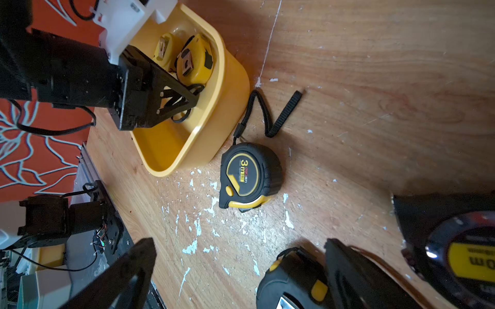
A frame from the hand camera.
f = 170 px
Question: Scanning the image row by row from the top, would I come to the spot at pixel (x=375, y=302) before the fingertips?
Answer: no

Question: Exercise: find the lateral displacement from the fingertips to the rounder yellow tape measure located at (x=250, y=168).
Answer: right by 6 millimeters

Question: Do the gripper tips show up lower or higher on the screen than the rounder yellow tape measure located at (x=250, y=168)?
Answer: lower

